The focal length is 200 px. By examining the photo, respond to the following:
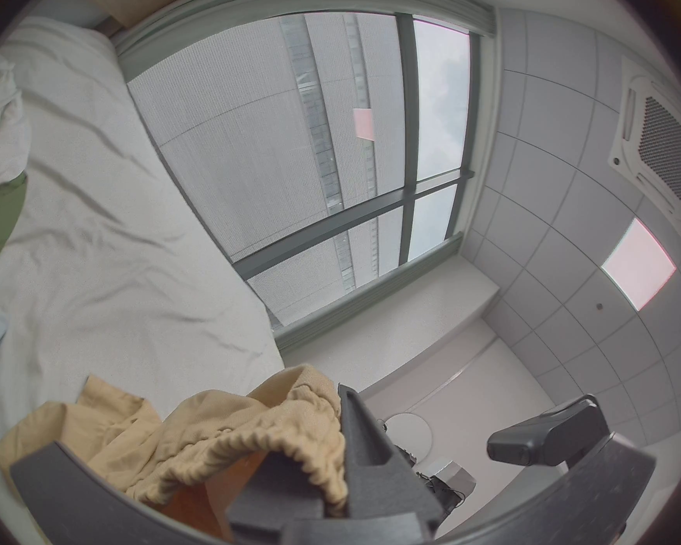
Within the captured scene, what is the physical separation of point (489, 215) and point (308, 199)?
2.05m

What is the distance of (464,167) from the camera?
1.98 metres

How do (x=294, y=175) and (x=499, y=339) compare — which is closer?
(x=294, y=175)

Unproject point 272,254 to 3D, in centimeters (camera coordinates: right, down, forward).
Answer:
(-49.6, -13.2, 142.7)

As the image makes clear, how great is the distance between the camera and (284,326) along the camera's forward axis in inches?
75.81

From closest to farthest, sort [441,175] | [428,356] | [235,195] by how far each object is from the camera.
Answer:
1. [235,195]
2. [441,175]
3. [428,356]

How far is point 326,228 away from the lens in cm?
153.5

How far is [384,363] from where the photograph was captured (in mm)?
1932

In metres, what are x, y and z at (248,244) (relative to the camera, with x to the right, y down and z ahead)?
(-0.666, -0.212, 1.373)

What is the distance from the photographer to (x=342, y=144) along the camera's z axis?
49.55 inches

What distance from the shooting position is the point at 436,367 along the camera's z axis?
8.085 feet

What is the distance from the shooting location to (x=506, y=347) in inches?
96.44

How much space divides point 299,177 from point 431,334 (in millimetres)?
2000

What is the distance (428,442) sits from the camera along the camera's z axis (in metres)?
1.87

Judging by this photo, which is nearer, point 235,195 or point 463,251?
point 235,195

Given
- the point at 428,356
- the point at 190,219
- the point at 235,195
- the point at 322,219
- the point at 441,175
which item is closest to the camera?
the point at 190,219

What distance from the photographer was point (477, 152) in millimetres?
1781

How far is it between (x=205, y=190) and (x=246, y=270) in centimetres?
61.2

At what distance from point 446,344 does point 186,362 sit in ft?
10.03

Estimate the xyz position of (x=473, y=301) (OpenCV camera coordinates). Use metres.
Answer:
(1.661, 0.343, 2.237)

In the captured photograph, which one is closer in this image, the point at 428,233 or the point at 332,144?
the point at 332,144

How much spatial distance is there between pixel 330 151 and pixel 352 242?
79.7cm

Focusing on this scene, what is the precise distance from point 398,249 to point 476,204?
1.10 metres
